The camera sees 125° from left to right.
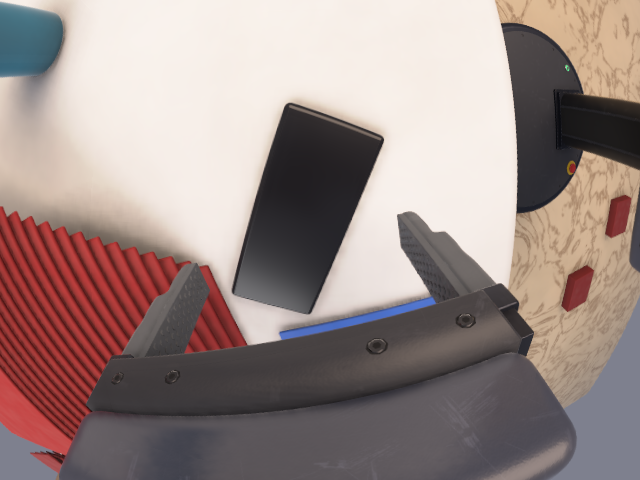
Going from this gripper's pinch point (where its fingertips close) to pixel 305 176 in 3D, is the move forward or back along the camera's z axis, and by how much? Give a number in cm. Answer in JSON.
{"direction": "forward", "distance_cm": 3.0}

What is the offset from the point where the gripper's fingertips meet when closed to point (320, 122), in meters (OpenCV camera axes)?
(0.013, -0.080, 0.015)

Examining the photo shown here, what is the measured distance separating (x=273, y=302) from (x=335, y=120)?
0.467 feet

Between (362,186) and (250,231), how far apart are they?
82 millimetres

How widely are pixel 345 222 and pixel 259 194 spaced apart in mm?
61

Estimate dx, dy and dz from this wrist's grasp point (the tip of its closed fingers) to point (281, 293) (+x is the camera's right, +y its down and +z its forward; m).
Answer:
(-0.017, 0.033, 0.067)

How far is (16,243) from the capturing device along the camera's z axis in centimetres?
13.2

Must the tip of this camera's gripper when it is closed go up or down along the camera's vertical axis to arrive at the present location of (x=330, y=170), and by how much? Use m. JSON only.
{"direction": "up", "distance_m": 0.052}

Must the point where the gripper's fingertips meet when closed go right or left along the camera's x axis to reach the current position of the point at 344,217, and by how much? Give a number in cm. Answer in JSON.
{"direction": "right", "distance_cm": 2.9}

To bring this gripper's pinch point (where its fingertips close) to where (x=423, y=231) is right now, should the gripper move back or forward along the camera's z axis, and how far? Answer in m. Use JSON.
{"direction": "back", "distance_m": 0.031}

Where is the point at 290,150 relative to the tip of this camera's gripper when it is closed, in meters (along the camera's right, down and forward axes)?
(-0.006, -0.064, 0.022)

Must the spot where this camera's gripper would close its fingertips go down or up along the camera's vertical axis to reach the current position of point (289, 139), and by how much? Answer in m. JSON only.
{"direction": "up", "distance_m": 0.070}

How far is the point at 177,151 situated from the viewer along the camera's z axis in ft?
0.587

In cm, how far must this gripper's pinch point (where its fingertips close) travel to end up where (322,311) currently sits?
10.2

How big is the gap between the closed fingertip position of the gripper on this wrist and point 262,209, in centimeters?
5.4

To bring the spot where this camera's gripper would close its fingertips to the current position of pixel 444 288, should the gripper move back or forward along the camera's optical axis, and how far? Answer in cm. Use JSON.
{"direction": "back", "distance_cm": 5.9}

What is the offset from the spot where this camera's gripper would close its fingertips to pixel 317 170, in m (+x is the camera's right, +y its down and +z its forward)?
(0.011, -0.052, 0.028)

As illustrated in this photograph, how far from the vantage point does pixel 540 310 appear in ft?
4.291

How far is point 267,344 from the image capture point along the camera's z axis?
0.067m

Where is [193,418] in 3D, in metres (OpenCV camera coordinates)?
(-0.027, 0.038, 0.050)
